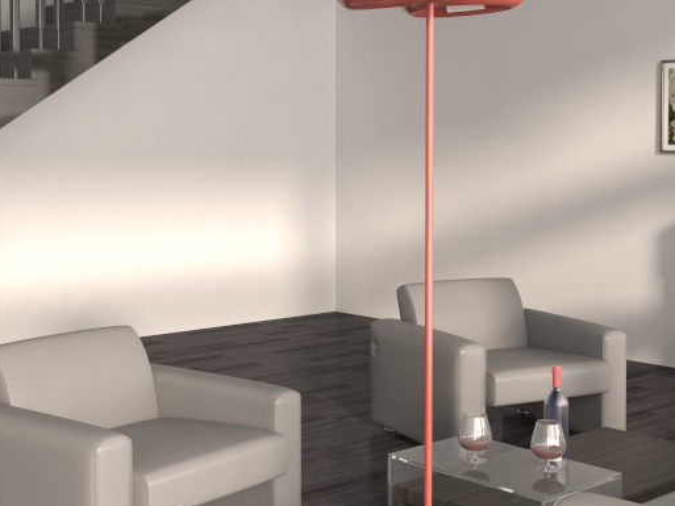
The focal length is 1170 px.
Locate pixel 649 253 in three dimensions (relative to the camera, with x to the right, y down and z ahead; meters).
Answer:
(1.98, 0.00, 7.37)

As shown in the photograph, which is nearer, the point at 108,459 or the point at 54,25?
the point at 108,459

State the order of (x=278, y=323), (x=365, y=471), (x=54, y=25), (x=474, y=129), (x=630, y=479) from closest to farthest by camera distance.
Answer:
(x=630, y=479) < (x=365, y=471) < (x=54, y=25) < (x=474, y=129) < (x=278, y=323)

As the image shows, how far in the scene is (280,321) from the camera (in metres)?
9.19

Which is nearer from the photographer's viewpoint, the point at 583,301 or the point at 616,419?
the point at 616,419

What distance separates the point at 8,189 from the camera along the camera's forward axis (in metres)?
7.72

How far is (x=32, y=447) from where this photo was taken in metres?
3.67

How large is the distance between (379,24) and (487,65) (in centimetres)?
119

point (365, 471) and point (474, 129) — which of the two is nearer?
point (365, 471)

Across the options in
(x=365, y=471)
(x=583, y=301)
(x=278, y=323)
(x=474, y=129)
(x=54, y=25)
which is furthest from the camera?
(x=278, y=323)

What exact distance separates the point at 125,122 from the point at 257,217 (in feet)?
4.50

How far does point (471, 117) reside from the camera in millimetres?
8425

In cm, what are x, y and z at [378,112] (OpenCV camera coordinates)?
(32, -111, 916)

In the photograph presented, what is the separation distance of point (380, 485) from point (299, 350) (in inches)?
123

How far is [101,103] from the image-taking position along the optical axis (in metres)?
8.12

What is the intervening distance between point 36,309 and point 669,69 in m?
4.43

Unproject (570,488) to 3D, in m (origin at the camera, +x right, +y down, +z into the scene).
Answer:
(0.72, 0.73, 3.63)

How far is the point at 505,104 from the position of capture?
817cm

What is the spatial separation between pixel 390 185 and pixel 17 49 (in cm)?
340

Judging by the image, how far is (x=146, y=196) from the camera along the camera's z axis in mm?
8426

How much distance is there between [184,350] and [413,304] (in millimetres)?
2673

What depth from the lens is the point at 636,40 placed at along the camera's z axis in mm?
7329

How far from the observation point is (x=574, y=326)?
5616mm
